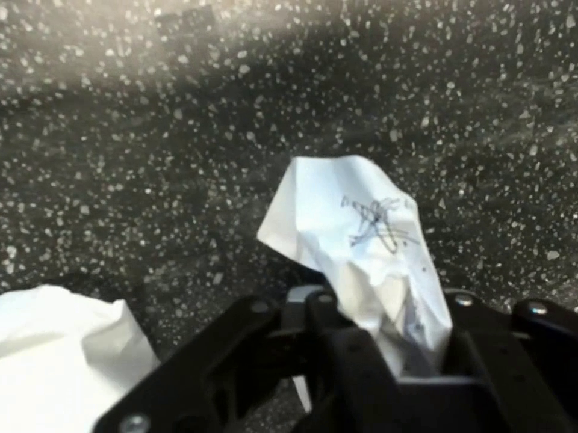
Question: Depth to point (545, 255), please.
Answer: 18.0 cm

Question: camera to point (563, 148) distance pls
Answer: 16.5 cm

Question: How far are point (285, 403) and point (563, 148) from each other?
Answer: 15.4 cm

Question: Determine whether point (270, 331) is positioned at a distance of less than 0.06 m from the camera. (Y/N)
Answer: N

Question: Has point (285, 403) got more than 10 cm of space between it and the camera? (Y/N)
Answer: Y

